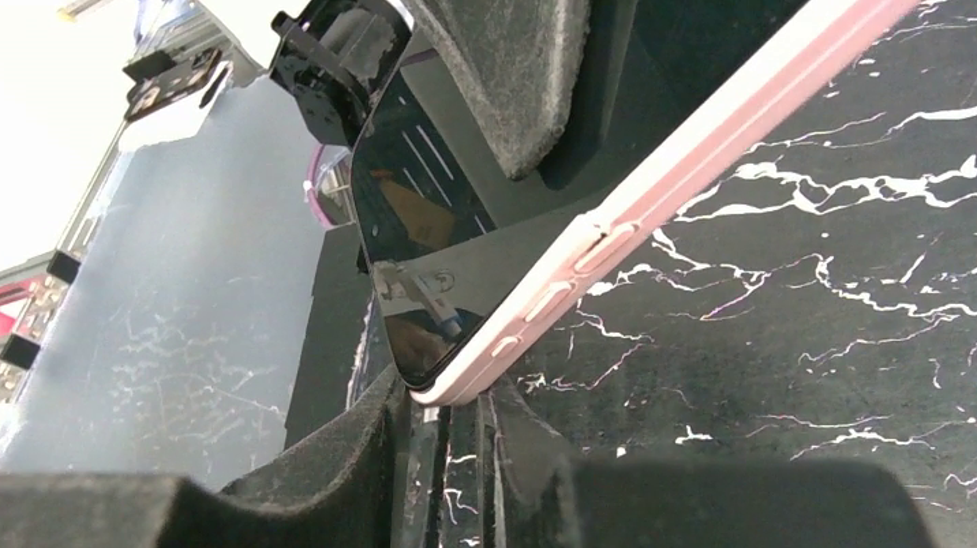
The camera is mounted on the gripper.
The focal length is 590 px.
- How far to the side of the end effector does the pink phone case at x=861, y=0 lie? Tell me briefly.
- Approximately 4.6 cm to the right.
